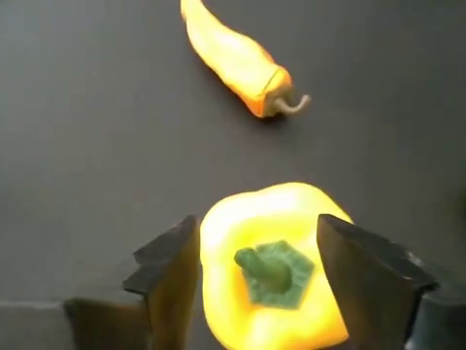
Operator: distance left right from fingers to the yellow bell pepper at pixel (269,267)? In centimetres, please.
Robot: Right by 0.6 cm.
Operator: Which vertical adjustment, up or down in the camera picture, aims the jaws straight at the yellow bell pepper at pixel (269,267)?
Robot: Down.
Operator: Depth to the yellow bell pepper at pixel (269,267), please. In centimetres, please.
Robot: 12.0 cm.
